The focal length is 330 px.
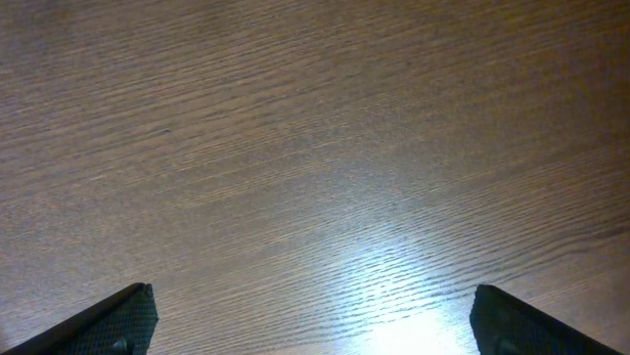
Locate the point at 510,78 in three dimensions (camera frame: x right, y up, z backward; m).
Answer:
(0.132, 0.067, -0.225)

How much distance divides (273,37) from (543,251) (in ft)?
0.848

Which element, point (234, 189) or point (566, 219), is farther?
point (566, 219)

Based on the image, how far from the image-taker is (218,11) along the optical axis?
0.187m

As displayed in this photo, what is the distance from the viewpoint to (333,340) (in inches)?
9.84

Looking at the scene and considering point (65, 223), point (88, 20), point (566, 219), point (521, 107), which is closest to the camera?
point (88, 20)

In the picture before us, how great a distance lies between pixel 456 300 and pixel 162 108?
0.252 metres

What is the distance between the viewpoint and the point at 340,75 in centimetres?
20.6

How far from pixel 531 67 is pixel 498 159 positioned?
0.213ft

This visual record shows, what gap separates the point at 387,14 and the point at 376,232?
14.2cm

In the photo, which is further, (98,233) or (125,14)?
(98,233)

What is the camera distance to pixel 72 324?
0.218 ft

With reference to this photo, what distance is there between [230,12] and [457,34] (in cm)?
14.1

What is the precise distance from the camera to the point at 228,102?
0.655 ft

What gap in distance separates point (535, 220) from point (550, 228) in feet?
0.055

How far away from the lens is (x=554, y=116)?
0.777 feet

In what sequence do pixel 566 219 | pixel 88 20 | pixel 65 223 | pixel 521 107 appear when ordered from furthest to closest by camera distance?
pixel 566 219, pixel 521 107, pixel 65 223, pixel 88 20

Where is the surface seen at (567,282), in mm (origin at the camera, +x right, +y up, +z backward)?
(209, -87, -275)

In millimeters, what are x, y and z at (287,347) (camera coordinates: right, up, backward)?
(-20, -126, -245)

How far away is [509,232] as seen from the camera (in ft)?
0.832

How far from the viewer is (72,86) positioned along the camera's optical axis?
7.22 inches

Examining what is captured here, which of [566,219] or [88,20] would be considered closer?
[88,20]

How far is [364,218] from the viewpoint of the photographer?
0.758 ft
